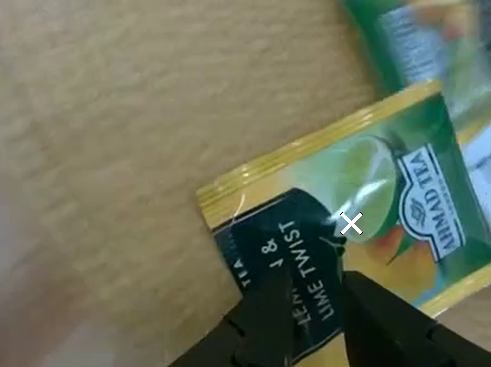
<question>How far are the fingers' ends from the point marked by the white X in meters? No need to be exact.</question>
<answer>~0.02 m</answer>
